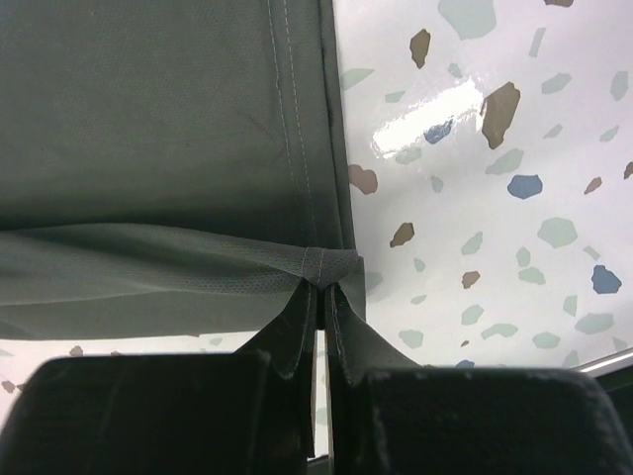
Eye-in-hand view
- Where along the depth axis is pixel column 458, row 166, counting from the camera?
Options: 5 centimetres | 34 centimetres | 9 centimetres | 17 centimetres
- 17 centimetres
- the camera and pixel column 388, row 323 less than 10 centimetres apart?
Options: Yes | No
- No
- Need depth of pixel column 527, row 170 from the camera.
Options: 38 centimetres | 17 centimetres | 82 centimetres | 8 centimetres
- 17 centimetres
